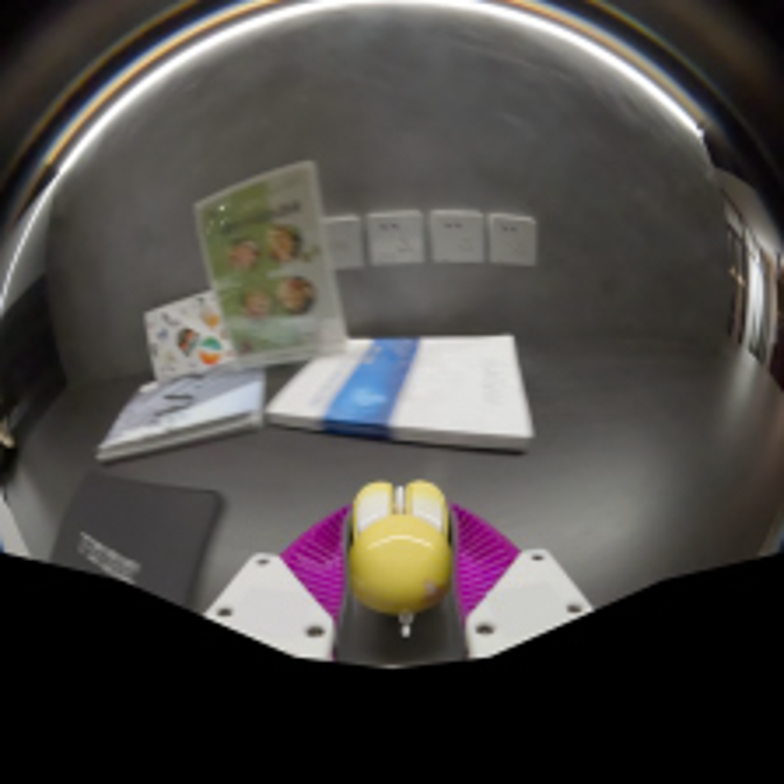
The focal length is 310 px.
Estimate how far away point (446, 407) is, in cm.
33.5
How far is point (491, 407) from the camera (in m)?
0.327
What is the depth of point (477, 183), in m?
0.413
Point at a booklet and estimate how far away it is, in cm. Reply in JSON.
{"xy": [428, 390], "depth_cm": 36.5}
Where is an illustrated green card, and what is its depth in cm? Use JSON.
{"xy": [271, 274], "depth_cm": 42.0}
